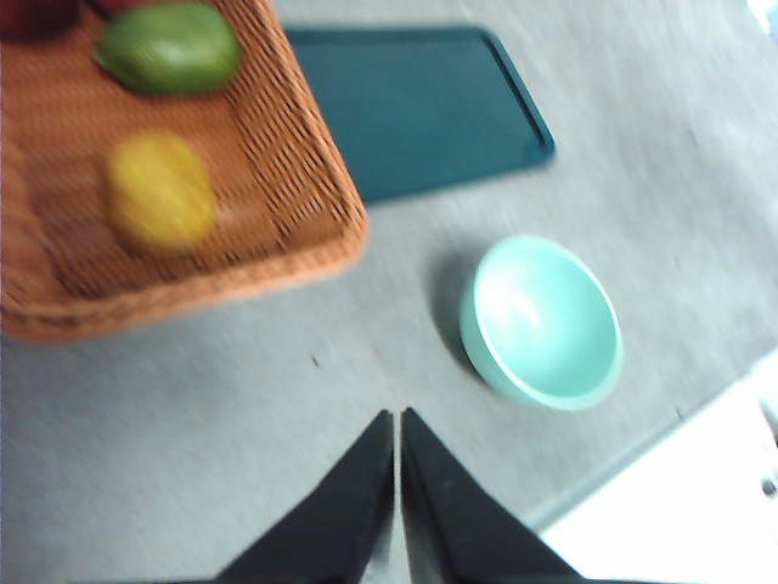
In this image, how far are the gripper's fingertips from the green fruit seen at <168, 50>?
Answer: Roughly 11.6 in.
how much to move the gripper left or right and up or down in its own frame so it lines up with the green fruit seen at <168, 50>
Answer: Left by 5.3 in, up by 3.5 in.
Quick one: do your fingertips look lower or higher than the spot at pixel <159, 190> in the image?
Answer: Lower.
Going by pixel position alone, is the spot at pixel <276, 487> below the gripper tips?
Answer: Yes.
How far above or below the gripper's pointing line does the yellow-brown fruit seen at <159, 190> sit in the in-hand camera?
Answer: Up by 0.8 in.
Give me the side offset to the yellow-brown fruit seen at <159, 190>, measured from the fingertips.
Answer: Left by 4.9 in.
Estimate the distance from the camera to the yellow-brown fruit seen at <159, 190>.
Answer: Roughly 11.3 in.
